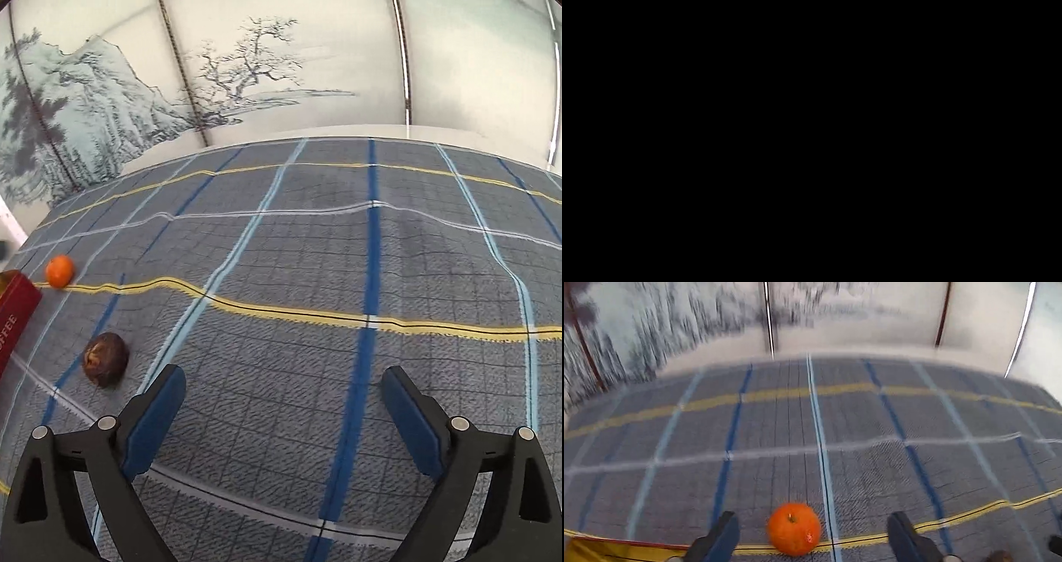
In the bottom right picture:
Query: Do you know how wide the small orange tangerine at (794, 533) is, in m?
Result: Roughly 0.045 metres
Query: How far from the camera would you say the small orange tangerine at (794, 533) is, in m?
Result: Roughly 0.169 metres
